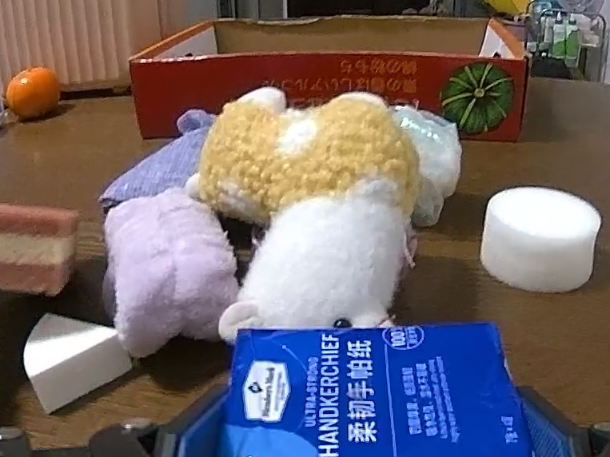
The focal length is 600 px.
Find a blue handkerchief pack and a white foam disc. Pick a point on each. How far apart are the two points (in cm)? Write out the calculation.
Blue handkerchief pack: at (373, 423), depth ≈ 12.0 cm
White foam disc: at (541, 240), depth ≈ 27.0 cm
Difference across the image ≈ 8.8 cm
Depth difference = 27.0 - 12.0 = 15.0 cm
Total distance = sqrt(difference across the image^2 + depth difference^2) = sqrt(8.8^2 + 15.0^2) = 17.4 cm
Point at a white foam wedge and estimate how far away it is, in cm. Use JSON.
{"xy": [69, 359], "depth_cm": 20.7}
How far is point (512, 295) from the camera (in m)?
0.281
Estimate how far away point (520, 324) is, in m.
0.261
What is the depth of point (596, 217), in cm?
28.4
